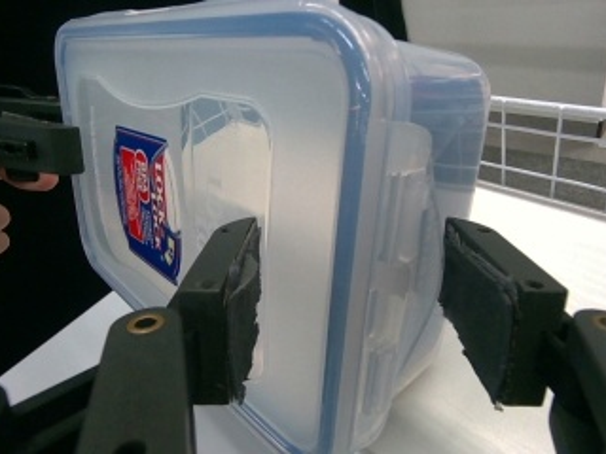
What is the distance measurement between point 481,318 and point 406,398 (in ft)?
0.959

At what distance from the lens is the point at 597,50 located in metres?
1.274

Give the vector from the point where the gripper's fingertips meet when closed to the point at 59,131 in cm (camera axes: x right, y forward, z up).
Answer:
(-12.4, 8.0, 5.0)

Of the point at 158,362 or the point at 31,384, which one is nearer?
the point at 158,362

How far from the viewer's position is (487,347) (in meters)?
0.076

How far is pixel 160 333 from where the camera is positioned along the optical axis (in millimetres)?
62

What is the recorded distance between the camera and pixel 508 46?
144.3 cm

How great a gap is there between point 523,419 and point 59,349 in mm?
525

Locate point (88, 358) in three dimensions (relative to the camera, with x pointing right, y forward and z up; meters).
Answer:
(-0.258, 0.501, -0.159)

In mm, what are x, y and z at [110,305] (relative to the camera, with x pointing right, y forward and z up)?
(-259, 562, -106)

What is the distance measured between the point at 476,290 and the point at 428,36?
1.788 metres

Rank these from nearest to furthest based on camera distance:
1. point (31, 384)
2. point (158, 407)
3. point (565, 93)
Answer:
point (158, 407), point (31, 384), point (565, 93)

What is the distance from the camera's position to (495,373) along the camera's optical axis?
7.3cm

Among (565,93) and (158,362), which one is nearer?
(158,362)

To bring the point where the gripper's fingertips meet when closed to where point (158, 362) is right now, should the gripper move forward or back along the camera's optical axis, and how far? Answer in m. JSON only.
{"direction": "back", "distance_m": 0.056}

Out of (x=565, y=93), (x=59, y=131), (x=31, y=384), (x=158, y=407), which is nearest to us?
(x=158, y=407)

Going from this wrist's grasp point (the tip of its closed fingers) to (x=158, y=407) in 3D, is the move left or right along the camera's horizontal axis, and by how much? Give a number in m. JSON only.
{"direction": "left", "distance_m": 0.029}

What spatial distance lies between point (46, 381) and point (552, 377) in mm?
571

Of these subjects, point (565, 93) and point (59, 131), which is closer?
point (59, 131)

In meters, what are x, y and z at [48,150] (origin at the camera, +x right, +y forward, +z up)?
(-0.118, 0.194, 0.036)

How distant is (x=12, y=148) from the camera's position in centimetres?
19.8

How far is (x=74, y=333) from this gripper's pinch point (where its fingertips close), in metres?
0.544

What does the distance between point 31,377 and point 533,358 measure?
0.592 meters

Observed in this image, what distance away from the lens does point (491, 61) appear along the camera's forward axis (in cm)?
152.4

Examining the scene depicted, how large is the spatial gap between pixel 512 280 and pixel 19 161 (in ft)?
0.721

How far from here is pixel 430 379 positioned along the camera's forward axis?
1.125 feet

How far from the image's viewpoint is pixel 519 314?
6.7cm
